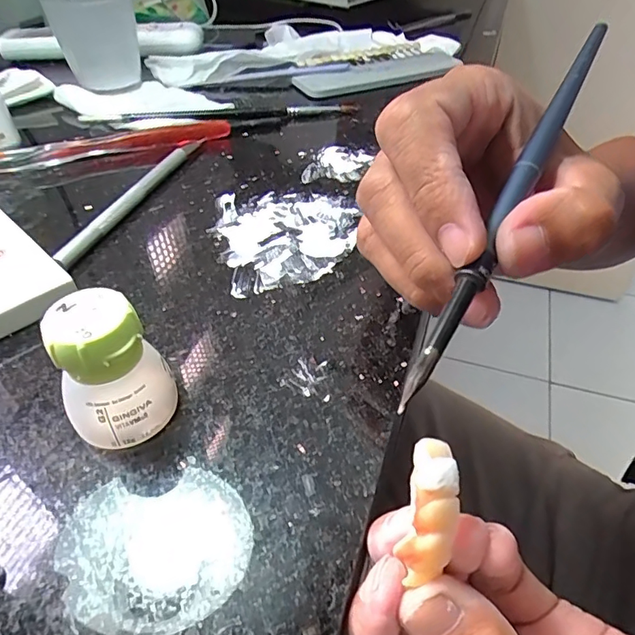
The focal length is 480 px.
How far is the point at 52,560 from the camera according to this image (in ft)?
0.419

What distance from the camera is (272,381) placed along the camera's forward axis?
17.1 centimetres

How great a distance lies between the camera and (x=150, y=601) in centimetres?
12.1

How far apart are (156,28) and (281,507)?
0.467 metres

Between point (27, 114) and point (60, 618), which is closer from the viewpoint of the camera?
point (60, 618)

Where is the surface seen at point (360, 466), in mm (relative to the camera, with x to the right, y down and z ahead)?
(13, 45, 147)

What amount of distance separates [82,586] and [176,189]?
0.207 meters

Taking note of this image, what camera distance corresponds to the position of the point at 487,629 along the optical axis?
0.374 ft

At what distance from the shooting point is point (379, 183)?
14.5cm

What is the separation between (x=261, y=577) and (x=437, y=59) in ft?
1.492

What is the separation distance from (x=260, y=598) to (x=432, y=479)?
5.4 cm

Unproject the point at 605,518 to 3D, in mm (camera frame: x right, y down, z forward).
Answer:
(231, 161, 387)

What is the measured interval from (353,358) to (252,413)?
0.043 meters

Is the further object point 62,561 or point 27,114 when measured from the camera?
point 27,114

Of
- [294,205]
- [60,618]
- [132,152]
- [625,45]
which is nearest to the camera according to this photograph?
[60,618]

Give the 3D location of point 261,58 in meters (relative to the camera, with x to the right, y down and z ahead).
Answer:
(-0.049, -0.227, 0.422)

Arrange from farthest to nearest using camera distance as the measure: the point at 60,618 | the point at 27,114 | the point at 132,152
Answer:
1. the point at 27,114
2. the point at 132,152
3. the point at 60,618

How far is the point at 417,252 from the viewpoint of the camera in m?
0.139

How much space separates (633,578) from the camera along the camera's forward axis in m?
0.342

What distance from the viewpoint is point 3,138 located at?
0.301 m

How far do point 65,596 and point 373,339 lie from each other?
123 mm

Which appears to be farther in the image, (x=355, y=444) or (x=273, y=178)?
(x=273, y=178)

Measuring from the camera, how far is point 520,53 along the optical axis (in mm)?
881
